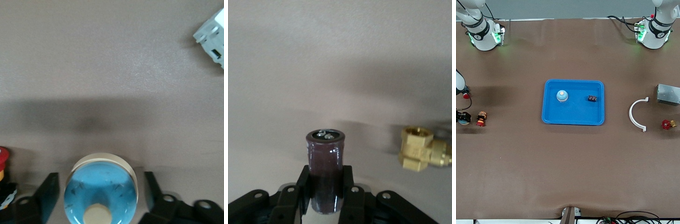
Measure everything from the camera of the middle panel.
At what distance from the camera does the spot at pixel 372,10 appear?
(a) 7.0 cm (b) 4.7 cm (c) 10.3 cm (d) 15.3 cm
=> d
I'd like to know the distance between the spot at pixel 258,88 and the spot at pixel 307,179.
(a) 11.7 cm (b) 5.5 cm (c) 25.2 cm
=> a
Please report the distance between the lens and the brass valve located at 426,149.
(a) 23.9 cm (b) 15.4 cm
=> b
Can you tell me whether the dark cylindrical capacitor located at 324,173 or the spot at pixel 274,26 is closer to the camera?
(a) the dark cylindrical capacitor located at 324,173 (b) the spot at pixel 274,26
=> a
